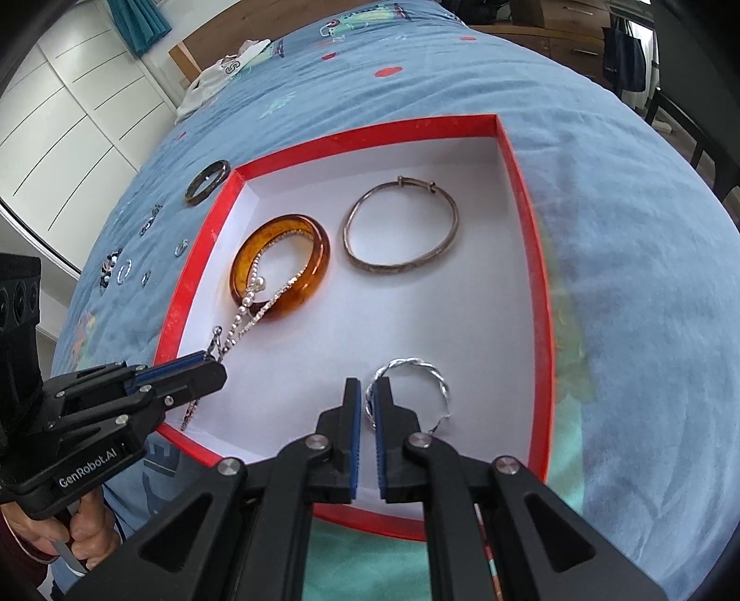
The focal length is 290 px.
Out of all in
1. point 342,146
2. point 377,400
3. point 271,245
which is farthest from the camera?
point 271,245

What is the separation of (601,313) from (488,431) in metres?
0.074

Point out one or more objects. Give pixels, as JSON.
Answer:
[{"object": "twisted silver ring", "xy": [407, 384]}]

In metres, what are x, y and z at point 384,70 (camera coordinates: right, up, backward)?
(0.028, 0.373, -0.321)

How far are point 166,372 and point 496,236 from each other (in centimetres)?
18.9

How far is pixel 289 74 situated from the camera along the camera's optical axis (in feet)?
1.673

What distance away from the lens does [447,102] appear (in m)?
0.207

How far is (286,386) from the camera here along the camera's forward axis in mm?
145

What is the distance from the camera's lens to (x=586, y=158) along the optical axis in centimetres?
12.6

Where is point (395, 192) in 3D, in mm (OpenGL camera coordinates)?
(19, 78, -173)

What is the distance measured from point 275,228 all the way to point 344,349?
105mm

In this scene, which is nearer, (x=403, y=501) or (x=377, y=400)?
(x=403, y=501)

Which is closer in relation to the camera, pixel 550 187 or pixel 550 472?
pixel 550 472

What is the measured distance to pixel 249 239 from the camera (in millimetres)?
190

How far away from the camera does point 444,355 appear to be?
12.3 cm

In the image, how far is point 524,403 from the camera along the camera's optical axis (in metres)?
0.100

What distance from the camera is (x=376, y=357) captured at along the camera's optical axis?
134 mm

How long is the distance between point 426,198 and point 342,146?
70 mm
